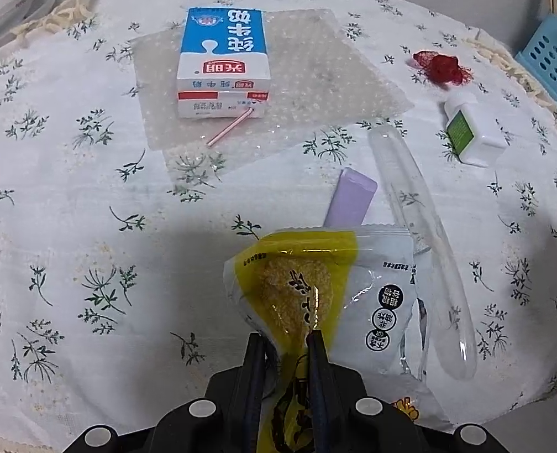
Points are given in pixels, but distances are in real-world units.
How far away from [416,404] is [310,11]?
0.421m

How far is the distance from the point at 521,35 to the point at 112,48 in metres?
0.670

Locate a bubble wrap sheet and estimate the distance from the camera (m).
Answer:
(330, 78), 0.299 m

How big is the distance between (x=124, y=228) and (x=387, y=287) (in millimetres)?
165

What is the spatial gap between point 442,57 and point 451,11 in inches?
8.87

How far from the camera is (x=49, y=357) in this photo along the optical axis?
0.521ft

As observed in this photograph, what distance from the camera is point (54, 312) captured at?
17.4 cm

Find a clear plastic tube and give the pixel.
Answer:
[425, 255]

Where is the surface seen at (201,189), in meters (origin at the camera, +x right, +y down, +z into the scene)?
(-0.052, -0.026, 0.226)

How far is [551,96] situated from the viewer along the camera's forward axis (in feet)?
1.339

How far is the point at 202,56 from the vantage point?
220mm

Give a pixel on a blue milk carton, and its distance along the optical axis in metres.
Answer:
[224, 61], 0.220 metres

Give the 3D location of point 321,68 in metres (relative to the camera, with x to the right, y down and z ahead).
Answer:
(0.040, -0.153, 0.304)

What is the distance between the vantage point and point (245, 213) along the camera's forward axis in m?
0.223

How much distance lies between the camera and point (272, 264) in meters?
0.116

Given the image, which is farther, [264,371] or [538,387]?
[538,387]

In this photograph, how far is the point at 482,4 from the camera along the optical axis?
1.345 ft

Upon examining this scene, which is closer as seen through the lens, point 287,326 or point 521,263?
point 287,326

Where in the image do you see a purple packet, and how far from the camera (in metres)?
[351, 197], 0.233 metres

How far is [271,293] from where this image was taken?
0.370 feet

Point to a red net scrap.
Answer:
(440, 67)

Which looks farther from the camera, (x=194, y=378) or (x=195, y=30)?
(x=195, y=30)

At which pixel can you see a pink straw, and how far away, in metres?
(230, 128), 0.244 metres
